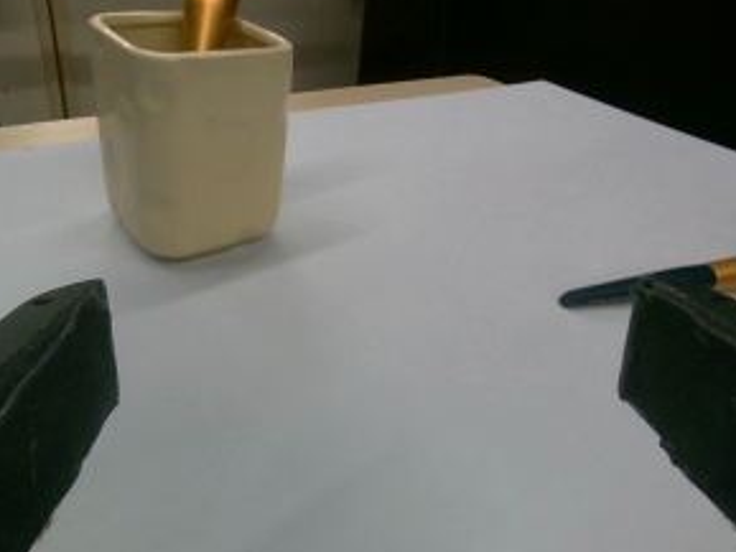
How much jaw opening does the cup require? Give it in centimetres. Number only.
9.3
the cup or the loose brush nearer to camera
cup
